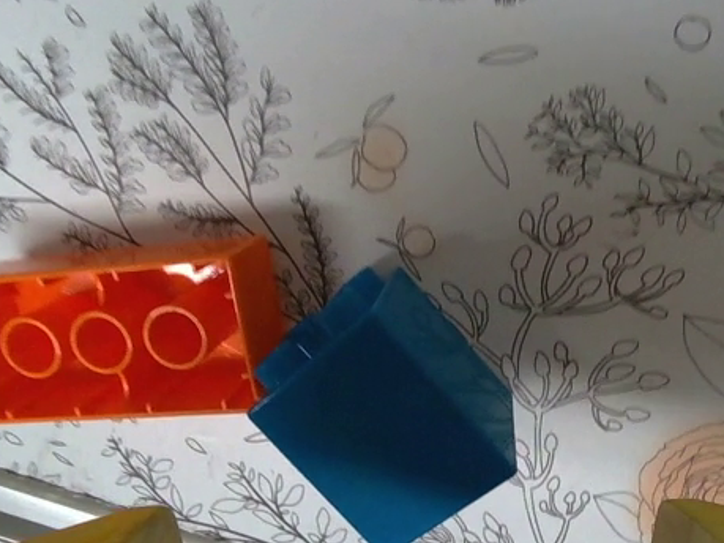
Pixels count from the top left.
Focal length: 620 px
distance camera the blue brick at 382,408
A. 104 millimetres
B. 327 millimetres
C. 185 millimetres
A. 104 millimetres
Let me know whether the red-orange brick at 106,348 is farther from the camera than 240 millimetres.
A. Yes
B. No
B. No
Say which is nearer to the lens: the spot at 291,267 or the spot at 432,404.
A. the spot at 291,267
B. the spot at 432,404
B. the spot at 432,404
